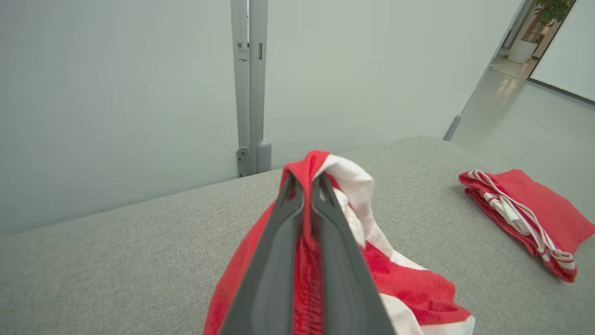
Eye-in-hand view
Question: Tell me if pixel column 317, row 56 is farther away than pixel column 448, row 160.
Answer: Yep.

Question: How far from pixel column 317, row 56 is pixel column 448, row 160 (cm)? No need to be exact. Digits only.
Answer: 39

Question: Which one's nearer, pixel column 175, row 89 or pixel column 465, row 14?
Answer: pixel column 175, row 89

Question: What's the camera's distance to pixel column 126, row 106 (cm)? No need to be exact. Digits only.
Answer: 44

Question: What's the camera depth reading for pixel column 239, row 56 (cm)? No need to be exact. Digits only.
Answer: 49

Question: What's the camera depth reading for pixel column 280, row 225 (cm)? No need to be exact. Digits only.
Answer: 7

